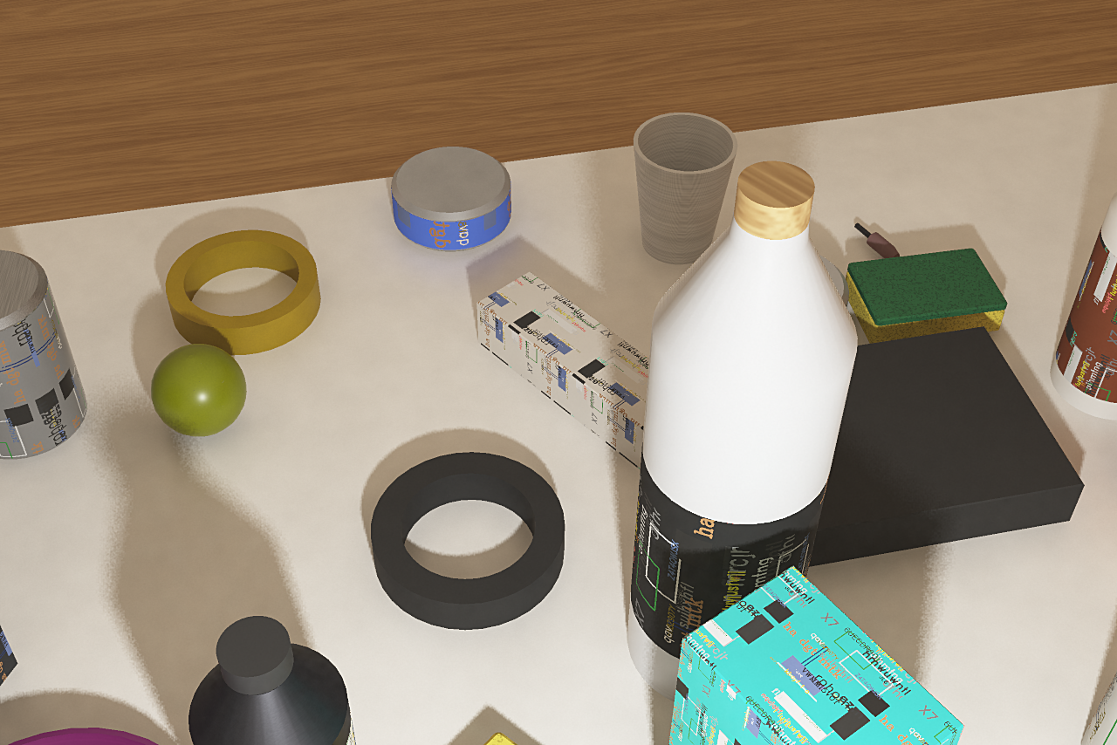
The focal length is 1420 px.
Report the depth value at the spot at (764,604). Answer: 59.0 centimetres
Report the depth value at the spot at (662,716). Answer: 73.9 centimetres
Report the depth value at the box located at (569,359). Answer: 87.3 centimetres
Report the depth value at the spot at (506,43). Answer: 232.5 centimetres
Report the depth value at the spot at (624,431). Answer: 85.0 centimetres
Report the depth value at the spot at (935,531). Answer: 81.0 centimetres
